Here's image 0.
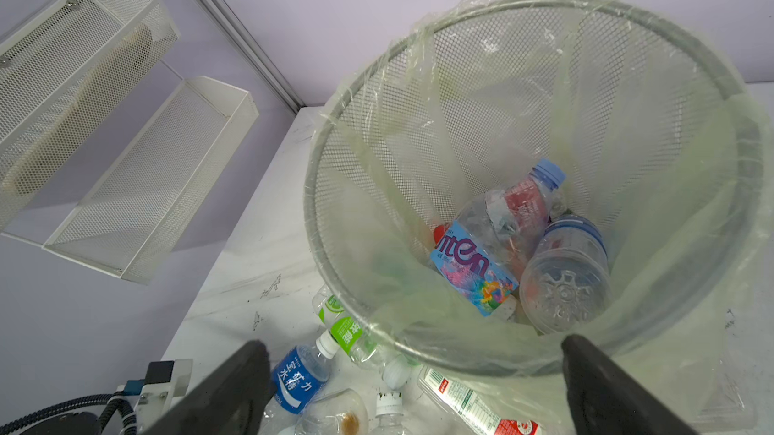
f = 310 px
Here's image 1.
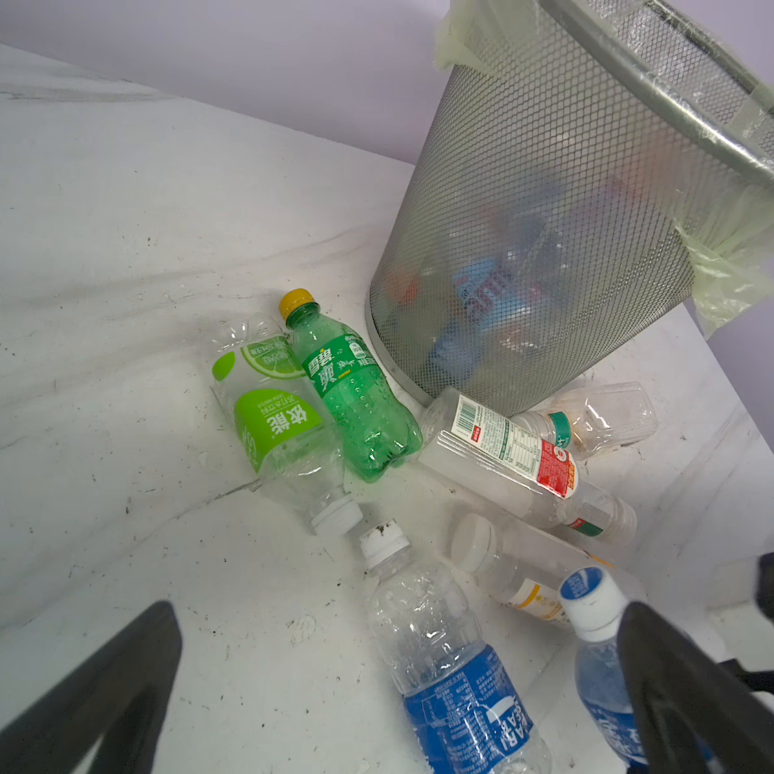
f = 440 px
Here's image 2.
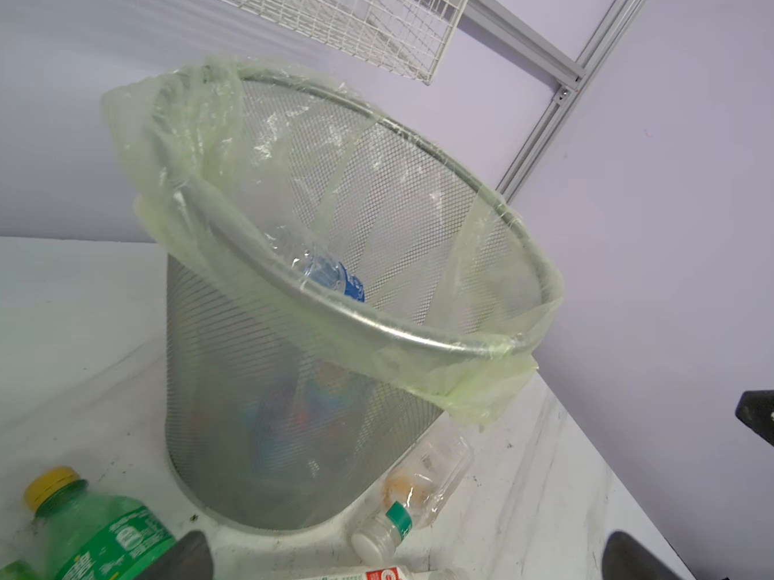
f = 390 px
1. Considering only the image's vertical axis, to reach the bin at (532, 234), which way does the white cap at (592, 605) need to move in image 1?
Up.
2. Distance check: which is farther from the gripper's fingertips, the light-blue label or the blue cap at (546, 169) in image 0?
The blue cap.
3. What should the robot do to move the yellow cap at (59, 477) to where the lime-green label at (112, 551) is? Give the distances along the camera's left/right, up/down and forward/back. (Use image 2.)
Right by 5.8 cm, down by 3.6 cm, back by 2.6 cm.
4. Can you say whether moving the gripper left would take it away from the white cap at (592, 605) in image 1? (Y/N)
Y.
